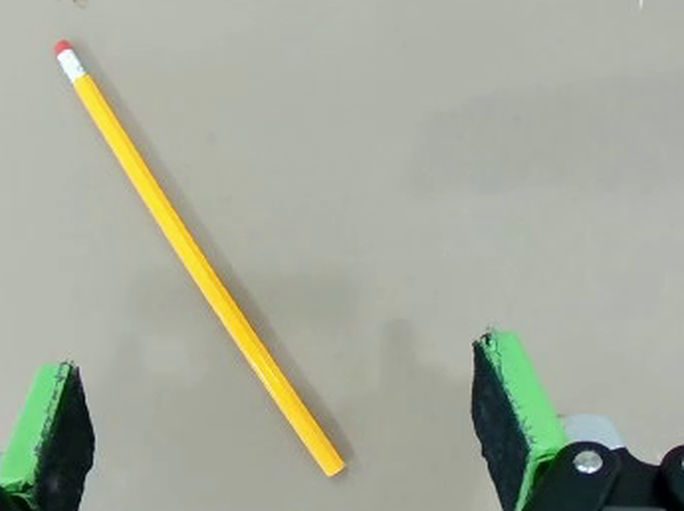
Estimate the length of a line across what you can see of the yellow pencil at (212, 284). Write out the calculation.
Physical span ≈ 18.5 cm
Endpoints: (57, 47), (337, 474)
Span in the image = √((337 − 57)² + (474 − 47)²) = 511 px
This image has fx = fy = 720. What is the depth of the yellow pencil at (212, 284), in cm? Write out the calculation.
Distance from the camera = focal length × physical span / span in the image = 720 × 18.5 / 511 = 26.1 cm
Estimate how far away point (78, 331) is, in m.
0.26
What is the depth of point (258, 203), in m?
0.25
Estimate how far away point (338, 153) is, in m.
0.25
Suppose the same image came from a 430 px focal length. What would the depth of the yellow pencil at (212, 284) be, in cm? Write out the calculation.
Distance from the camera = focal length × physical span / span in the image = 430 × 18.5 / 511 = 15.6 cm
